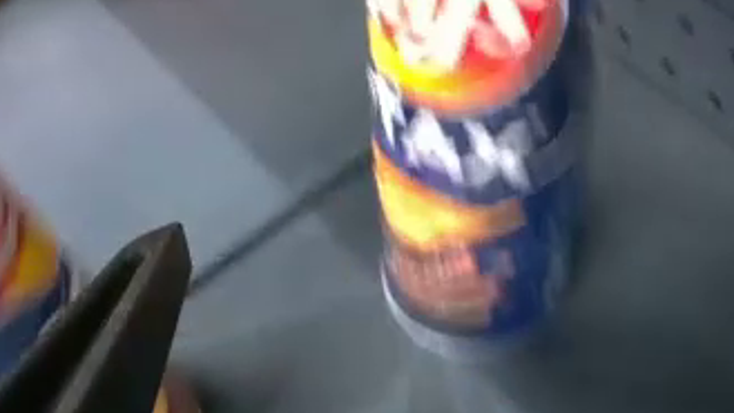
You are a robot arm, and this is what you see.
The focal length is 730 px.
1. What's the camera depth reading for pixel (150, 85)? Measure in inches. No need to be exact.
13
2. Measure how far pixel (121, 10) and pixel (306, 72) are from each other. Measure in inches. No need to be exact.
4
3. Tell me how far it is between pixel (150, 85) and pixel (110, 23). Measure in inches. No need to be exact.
2
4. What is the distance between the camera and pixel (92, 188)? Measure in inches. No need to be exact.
12
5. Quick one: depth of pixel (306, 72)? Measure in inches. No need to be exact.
13
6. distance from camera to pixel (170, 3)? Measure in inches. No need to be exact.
15
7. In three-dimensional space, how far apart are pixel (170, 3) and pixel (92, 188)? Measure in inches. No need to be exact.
4
